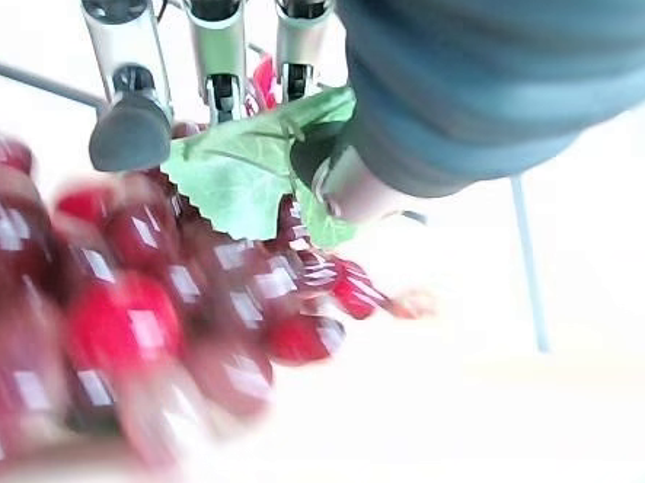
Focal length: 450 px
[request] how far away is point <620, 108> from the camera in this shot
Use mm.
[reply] 63 millimeters
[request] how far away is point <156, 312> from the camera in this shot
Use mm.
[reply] 120 millimeters
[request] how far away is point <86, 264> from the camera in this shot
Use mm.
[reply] 117 millimeters
